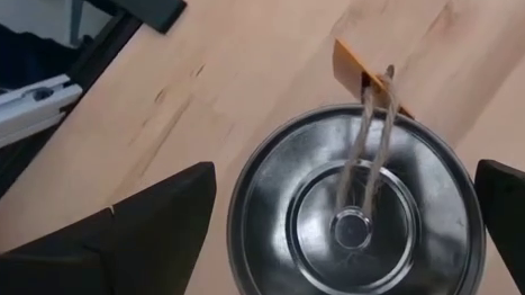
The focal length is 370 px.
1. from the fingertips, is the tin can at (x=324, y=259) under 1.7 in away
Yes
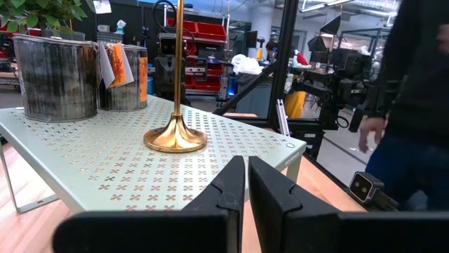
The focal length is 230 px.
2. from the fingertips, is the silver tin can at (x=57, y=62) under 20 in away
Yes
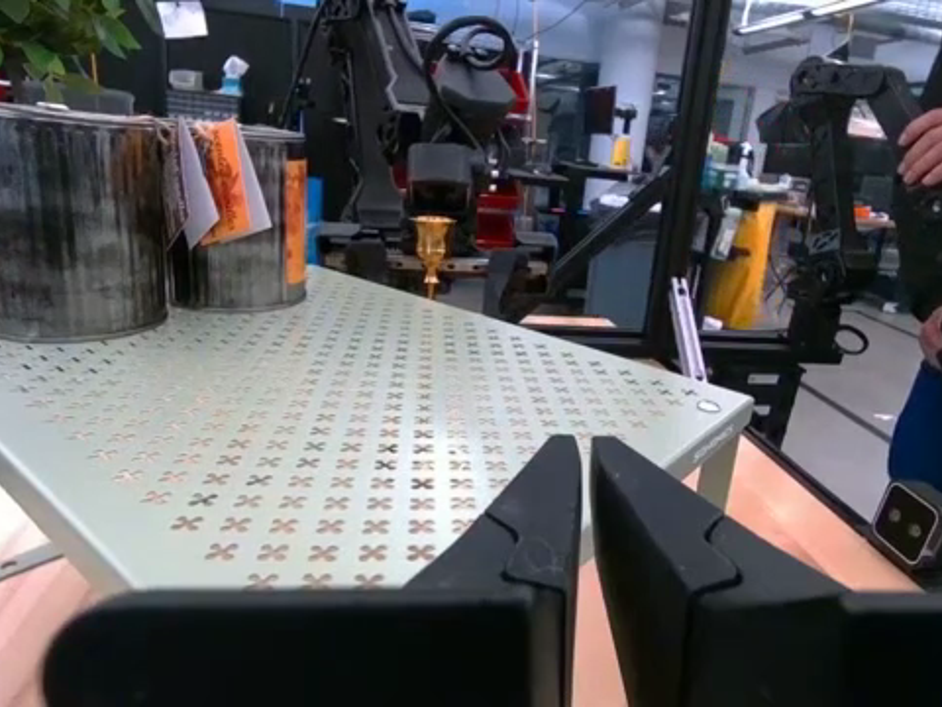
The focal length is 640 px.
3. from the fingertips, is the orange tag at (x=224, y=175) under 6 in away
No
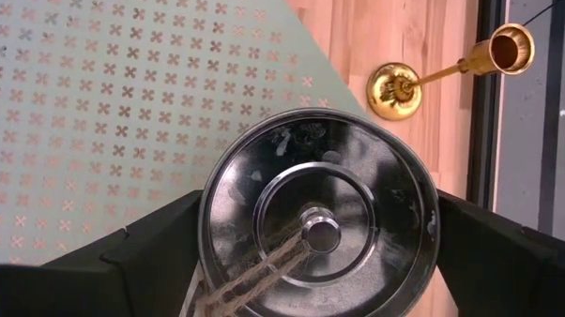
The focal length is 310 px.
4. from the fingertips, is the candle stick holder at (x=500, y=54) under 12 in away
Yes
